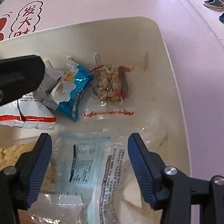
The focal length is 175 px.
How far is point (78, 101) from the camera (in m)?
0.228
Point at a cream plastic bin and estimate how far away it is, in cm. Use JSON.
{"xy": [169, 66], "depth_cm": 14.5}
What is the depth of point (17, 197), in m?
0.062
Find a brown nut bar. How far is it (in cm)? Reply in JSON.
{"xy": [110, 83], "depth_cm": 21.4}
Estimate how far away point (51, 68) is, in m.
0.263
